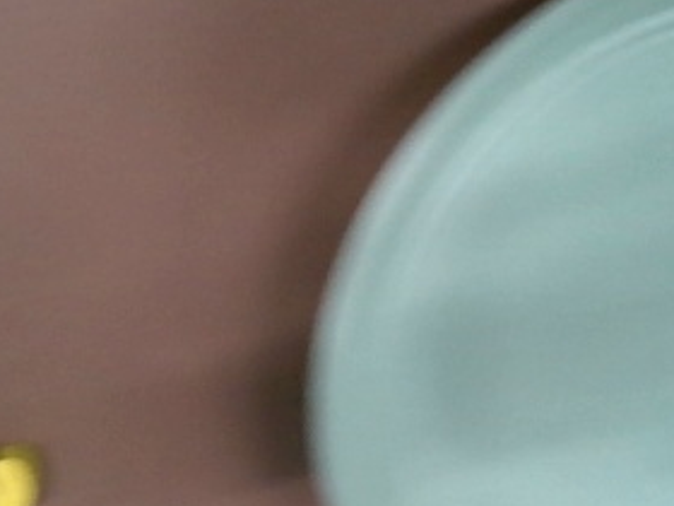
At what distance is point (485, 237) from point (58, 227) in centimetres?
9.4

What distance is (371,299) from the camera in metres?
0.199

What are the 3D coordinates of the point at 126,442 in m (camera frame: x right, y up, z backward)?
(-0.051, -0.046, -0.221)

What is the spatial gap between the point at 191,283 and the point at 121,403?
0.115ft

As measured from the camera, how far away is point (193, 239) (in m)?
0.207

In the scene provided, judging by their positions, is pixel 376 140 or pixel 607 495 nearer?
pixel 376 140

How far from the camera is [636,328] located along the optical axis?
0.727 ft

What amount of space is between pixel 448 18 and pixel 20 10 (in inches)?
3.41

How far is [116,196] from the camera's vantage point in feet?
0.662

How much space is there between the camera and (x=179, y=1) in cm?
19.0

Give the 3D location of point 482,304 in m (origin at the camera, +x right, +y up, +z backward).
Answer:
(0.033, -0.012, -0.214)

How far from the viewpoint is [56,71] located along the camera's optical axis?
19.2 cm

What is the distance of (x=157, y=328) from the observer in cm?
21.3

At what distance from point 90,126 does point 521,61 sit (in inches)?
3.49

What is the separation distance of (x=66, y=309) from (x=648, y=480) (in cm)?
15.1

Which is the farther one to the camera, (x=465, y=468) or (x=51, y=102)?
(x=465, y=468)

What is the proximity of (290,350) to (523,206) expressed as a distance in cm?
6.2

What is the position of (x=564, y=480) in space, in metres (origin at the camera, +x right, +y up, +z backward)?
(0.057, -0.058, -0.233)

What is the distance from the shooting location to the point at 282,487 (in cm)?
23.0

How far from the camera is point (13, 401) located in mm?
215

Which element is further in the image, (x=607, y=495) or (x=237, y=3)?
(x=607, y=495)
